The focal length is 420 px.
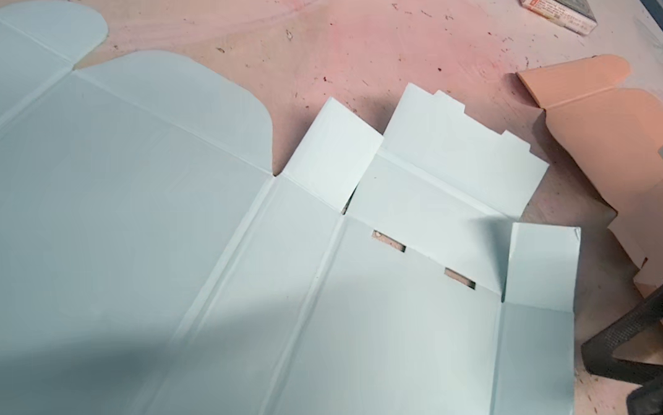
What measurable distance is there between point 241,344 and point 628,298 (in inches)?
10.53

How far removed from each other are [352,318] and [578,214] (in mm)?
207

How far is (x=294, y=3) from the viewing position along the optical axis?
0.293m

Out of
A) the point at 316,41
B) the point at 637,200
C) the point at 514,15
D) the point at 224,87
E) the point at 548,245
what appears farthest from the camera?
the point at 514,15

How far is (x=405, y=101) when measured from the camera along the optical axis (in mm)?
233

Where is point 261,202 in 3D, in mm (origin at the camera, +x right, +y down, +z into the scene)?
(-33, -2, 215)

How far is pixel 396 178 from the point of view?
0.248 metres

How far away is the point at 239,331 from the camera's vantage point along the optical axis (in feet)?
0.603

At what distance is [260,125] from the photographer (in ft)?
0.776

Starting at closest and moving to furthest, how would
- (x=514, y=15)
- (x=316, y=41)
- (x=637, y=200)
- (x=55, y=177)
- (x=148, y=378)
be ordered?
(x=148, y=378) → (x=55, y=177) → (x=316, y=41) → (x=637, y=200) → (x=514, y=15)

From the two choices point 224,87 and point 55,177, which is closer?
point 55,177

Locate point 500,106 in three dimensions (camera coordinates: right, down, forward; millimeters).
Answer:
(139, -76, 322)

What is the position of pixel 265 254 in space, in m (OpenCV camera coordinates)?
(-0.029, 0.021, 0.203)

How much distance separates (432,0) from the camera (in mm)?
359

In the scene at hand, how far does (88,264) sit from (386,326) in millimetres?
129

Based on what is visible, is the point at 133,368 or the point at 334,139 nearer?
the point at 133,368

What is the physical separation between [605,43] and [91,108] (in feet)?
1.743

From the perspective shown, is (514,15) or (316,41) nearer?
(316,41)

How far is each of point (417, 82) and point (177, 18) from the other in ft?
0.519

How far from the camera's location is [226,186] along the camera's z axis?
0.701 feet

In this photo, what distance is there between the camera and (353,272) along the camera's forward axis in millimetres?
213

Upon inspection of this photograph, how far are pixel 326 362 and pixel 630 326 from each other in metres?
0.164

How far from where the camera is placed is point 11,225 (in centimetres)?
17.9
